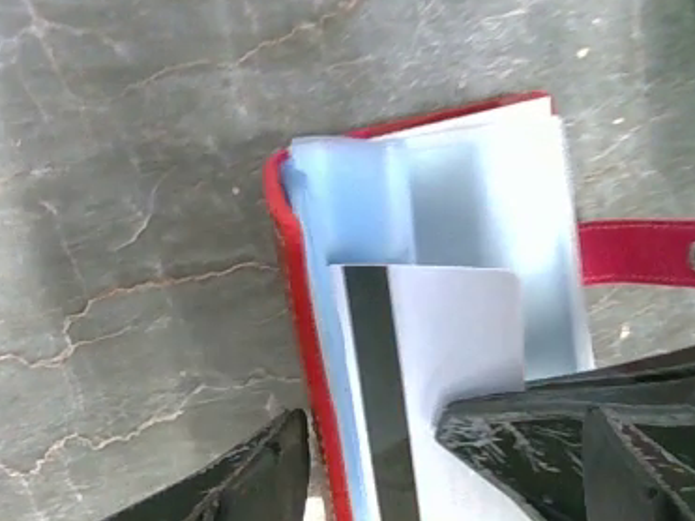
Depth of the light blue credit card located at (471, 353) from the viewer? In cm, please. Just the number.
=> 19.0
Depth of the point at (207, 495) from the viewer? In cm, please. Just the number.
=> 10.1
Depth of the point at (454, 373) from the viewer? In cm, please. Just the number.
=> 19.5
Depth of the point at (87, 12) from the viewer? In cm, please. Just the number.
=> 18.2
